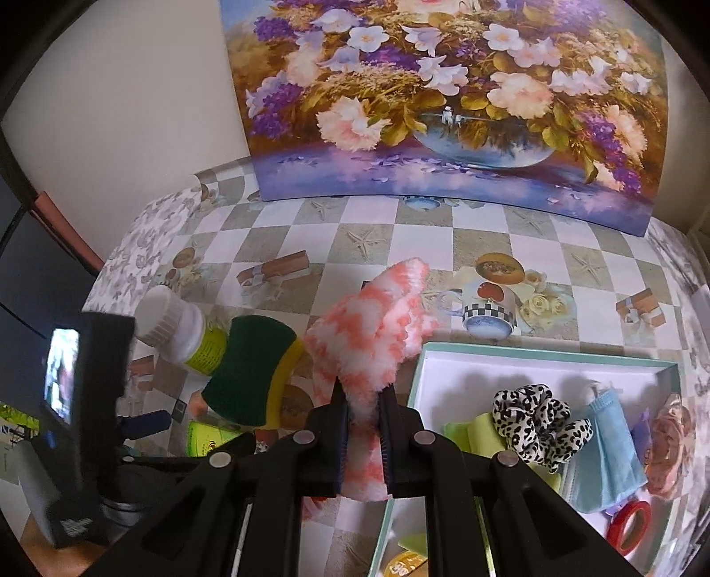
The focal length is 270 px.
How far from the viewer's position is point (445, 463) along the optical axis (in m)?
0.064

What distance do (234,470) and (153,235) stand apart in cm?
56.7

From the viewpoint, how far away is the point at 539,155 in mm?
226

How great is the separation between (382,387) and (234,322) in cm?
18.7

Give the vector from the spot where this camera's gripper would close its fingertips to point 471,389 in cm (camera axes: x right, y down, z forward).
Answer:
(8.8, 2.5, 6.9)

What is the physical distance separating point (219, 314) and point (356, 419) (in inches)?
9.72

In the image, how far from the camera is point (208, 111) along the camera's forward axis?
0.335 m

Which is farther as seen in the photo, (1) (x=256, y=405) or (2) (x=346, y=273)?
(2) (x=346, y=273)

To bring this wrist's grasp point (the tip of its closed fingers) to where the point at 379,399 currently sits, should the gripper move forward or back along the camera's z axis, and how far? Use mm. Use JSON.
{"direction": "back", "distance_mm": 25}

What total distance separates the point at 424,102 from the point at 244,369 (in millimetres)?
327

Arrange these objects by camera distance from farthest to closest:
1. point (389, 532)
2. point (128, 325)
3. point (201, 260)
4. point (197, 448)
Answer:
point (201, 260) → point (197, 448) → point (389, 532) → point (128, 325)

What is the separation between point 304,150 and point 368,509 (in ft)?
1.287

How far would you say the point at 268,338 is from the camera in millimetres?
226

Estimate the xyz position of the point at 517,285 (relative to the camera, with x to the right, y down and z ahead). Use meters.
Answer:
(0.155, -0.027, 0.235)

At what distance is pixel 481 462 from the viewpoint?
0.067m

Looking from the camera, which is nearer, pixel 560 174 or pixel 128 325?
pixel 128 325

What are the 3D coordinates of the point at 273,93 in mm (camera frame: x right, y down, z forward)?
(-108, -275, 248)

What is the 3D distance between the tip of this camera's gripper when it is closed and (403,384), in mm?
94

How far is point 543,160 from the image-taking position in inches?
8.97

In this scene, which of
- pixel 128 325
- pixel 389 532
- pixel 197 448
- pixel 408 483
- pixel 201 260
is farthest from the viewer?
pixel 201 260

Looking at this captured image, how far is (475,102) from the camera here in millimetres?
210

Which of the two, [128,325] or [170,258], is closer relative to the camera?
[128,325]

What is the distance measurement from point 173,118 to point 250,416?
570 mm

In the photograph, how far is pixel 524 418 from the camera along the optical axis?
139mm

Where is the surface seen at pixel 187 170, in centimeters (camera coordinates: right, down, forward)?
(-37.6, -31.2, 45.0)

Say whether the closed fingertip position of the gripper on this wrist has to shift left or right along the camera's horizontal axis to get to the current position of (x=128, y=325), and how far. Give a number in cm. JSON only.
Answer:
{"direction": "left", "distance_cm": 10.5}

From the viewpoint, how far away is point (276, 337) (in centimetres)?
22.6
